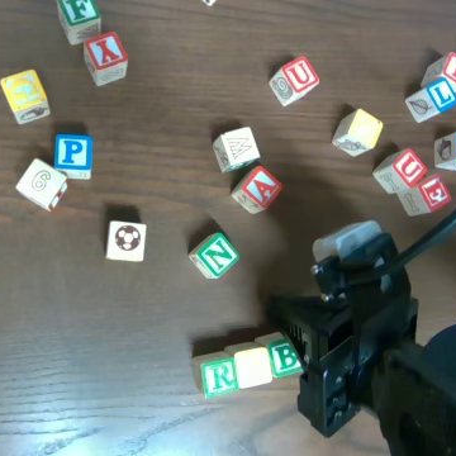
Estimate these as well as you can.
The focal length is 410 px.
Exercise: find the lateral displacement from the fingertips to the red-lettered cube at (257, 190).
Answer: right: 7.7 cm
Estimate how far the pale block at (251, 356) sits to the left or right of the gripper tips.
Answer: right: 6.7 cm
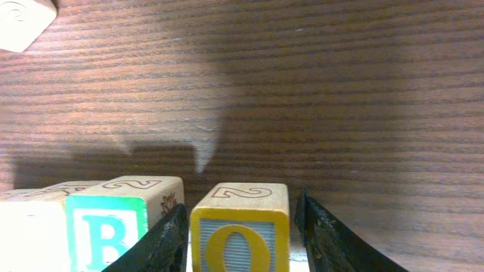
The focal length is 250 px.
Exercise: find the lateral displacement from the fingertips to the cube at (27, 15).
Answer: left: 9.0 cm
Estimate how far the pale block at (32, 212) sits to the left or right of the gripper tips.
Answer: left: 7.1 cm
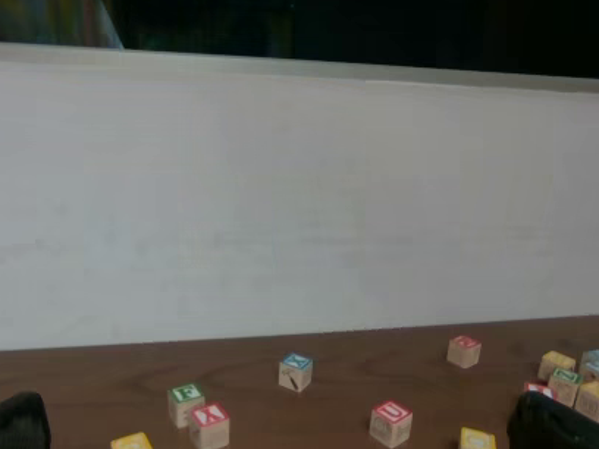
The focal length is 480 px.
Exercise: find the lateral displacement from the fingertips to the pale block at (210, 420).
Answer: left: 6.2 cm
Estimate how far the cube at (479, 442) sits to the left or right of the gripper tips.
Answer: right: 19.0 cm
